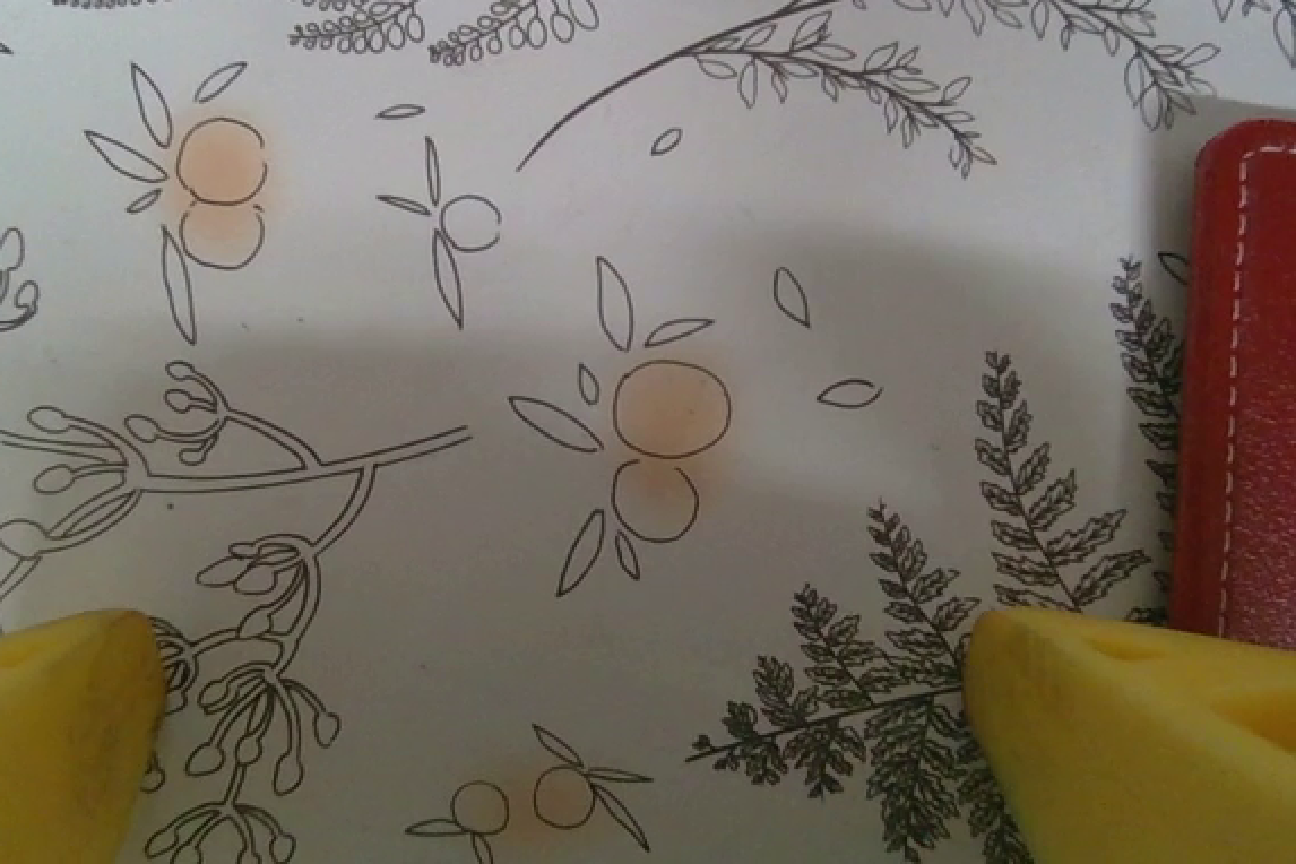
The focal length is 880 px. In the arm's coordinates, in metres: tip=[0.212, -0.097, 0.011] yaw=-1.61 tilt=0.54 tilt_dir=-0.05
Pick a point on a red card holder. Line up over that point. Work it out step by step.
Red card holder: at (1233, 582)
Spot straight below the gripper: (596, 639)
Error right in the image ≈ 0.064 m
Error up in the image ≈ 0.007 m
Image right, in the arm's axes = (cos(yaw), sin(yaw)) = (cos(-1.61), sin(-1.61)) = (-0.039, -0.999)
Image up, in the arm's axes = (-sin(yaw), cos(yaw)) = (0.999, -0.039)
Move = error right × image right + error up × image up = 0.064 × (-0.039, -0.999) + 0.007 × (0.999, -0.039) = (0.004, -0.064) m
Goal = tip + move = (0.212, -0.097) + (0.004, -0.064) = (0.216, -0.161) m
Length of the move = √(0.004² + (-0.064)²) = 0.064 m
Lined up to begin with (within 0.02 m)? 0.064 ≥ 0.02, so no
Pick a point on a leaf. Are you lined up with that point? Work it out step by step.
Leaf: at (543, 417)
Spot straight below the gripper: (596, 639)
Error right in the image ≈ -0.006 m
Error up in the image ≈ 0.024 m
Image right, in the arm's axes = (cos(yaw), sin(yaw)) = (cos(-1.61), sin(-1.61)) = (-0.039, -0.999)
Image up, in the arm's axes = (-sin(yaw), cos(yaw)) = (0.999, -0.039)
Move = error right × image right + error up × image up = -0.006 × (-0.039, -0.999) + 0.024 × (0.999, -0.039) = (0.024, 0.005) m
Goal = tip + move = (0.212, -0.097) + (0.024, 0.005) = (0.236, -0.092) m
Length of the move = √(0.024² + 0.005²) = 0.025 m
Lined up (within 0.02 m)? 0.025 ≥ 0.02, so no
